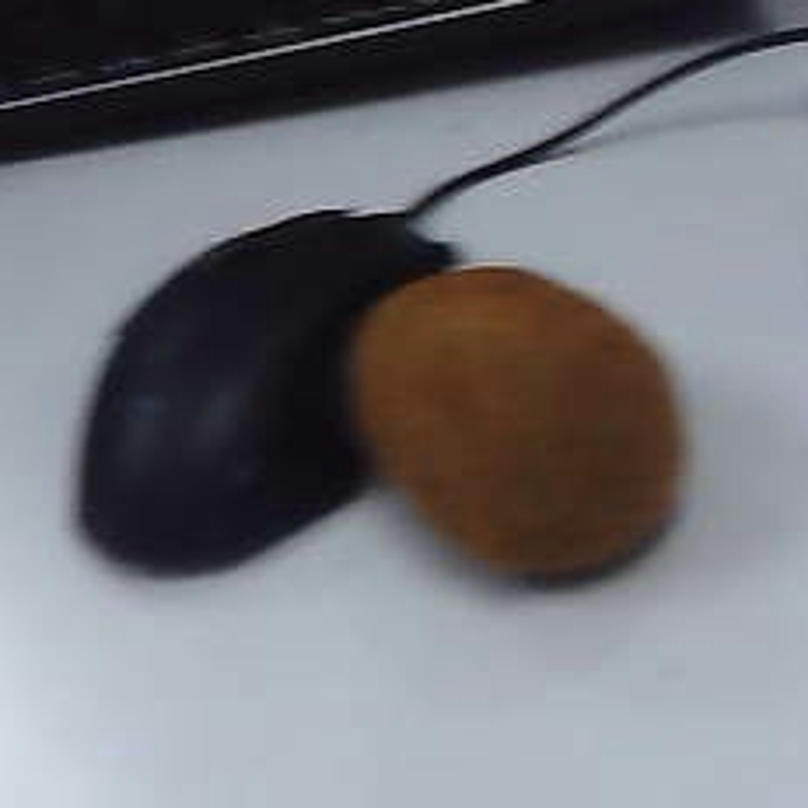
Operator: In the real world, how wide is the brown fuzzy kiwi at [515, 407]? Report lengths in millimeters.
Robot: roughly 71 millimeters
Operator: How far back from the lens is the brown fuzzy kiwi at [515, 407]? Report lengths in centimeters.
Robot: roughly 29.1 centimeters
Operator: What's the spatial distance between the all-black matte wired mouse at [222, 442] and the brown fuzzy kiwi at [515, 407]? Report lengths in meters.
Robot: roughly 0.073 meters
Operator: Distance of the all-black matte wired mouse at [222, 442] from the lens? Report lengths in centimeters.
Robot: roughly 33.1 centimeters
